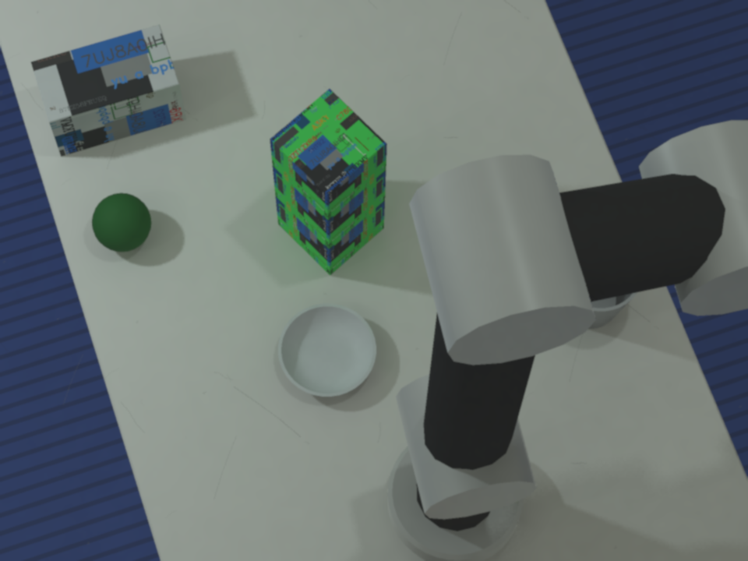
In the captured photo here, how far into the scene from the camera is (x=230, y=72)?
75.31 inches

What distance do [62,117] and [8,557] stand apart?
0.778m

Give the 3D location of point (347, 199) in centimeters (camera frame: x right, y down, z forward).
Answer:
(-2.3, -7.1, 170.7)

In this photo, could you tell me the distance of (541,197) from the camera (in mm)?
1172

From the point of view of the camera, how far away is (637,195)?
4.023ft

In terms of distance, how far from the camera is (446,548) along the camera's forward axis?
1712 mm

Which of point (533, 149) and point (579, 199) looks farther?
point (533, 149)

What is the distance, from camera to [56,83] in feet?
5.971

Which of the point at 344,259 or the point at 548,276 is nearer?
the point at 548,276

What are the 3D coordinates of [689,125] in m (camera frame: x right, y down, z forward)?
(0.423, -0.207, 2.602)

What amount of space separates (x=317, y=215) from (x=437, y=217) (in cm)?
55.6

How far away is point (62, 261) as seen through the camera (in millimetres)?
2526

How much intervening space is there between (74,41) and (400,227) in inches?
14.85

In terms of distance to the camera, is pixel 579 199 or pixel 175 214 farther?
pixel 175 214

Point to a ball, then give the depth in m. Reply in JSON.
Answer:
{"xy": [121, 222], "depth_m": 1.799}

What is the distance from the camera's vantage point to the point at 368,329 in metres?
1.799

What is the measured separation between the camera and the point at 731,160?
4.130 ft

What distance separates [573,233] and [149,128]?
2.582 feet
